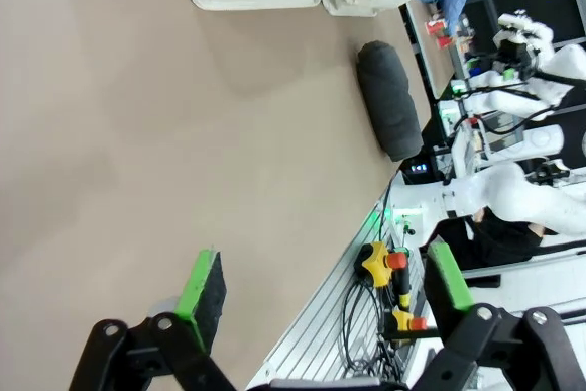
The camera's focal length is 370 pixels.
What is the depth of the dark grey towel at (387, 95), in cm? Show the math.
Actual size ~ 21.0 cm
Edges: (371, 43), (407, 157)
Size in the image = sqrt((407 - 371)**2 + (157 - 43)**2) = 120 px
Distance from the camera = focal length * actual size / size in the image = 370 * 21.0 / 120 = 64.8 cm
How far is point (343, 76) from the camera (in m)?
0.576
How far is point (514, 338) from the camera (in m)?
0.087
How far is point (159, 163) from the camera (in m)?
0.254
